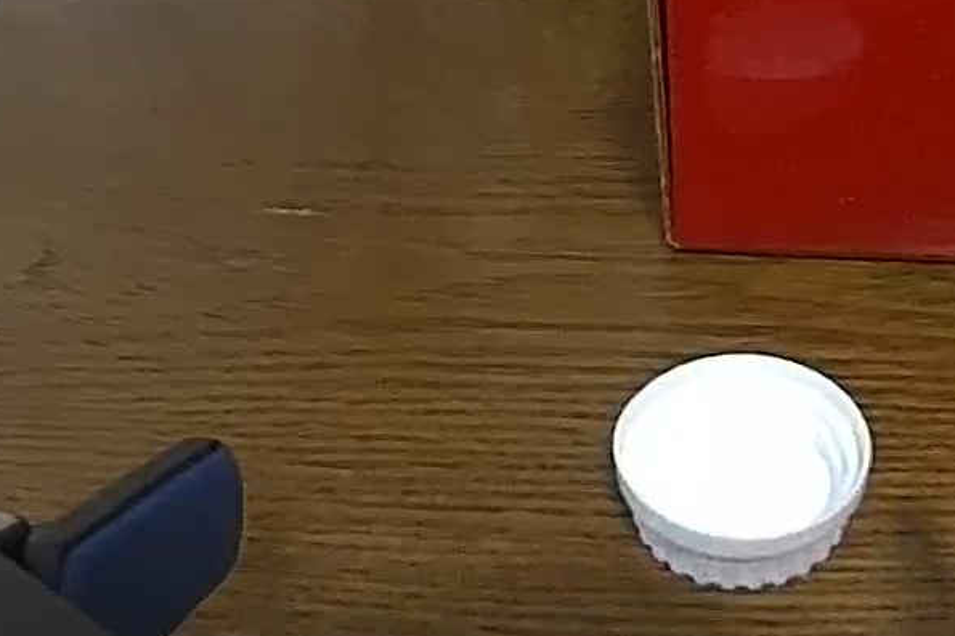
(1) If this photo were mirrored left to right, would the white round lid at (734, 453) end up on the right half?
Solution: no
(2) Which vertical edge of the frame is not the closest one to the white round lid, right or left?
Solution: left
